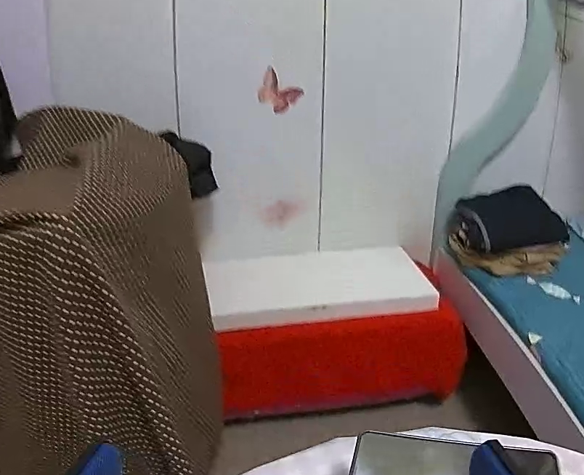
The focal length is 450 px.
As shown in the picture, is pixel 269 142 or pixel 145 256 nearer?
pixel 145 256

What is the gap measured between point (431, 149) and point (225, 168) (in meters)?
0.607

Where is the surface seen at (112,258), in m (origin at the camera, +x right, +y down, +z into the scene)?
(-0.241, 0.022, 0.569)

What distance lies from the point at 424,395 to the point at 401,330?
0.333 metres

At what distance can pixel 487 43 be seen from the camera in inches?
45.96

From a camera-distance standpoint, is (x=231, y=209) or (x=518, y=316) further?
(x=231, y=209)

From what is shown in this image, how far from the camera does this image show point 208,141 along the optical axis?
1.210m

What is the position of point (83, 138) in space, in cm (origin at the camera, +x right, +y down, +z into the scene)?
(-44.0, -22.6, 86.7)

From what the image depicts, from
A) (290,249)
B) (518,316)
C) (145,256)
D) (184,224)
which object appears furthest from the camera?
(290,249)

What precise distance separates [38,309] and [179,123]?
2.580 ft

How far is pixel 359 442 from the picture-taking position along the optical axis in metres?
0.268

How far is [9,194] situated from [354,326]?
832 millimetres

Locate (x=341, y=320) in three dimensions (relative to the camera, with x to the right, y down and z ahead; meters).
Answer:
(0.124, 0.207, 1.105)

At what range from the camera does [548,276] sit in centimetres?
113.0

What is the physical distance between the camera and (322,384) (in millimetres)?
1143

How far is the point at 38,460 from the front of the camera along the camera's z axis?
2.012 feet

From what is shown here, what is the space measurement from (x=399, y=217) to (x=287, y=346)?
564 millimetres

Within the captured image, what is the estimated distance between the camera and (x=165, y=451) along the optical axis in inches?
22.85

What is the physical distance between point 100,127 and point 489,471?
931mm

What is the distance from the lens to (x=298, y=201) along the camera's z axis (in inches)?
51.79

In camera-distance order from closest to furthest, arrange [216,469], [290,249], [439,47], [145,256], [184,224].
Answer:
[145,256] < [184,224] < [216,469] < [439,47] < [290,249]

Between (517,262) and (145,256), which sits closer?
(145,256)

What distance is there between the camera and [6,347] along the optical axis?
20.62 inches
